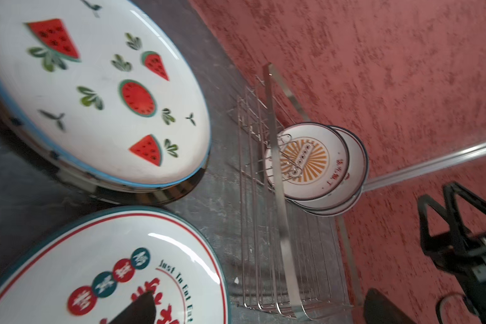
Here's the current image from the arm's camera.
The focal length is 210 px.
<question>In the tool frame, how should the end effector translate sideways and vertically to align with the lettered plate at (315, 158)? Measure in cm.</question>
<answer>right: 12.6, down: 7.5</answer>
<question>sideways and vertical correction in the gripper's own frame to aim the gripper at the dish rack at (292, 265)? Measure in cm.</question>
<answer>right: 3.8, down: 9.5</answer>
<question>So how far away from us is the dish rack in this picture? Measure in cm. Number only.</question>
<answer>23.4</answer>
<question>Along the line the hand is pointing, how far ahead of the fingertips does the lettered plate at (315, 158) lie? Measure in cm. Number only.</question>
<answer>36.4</answer>
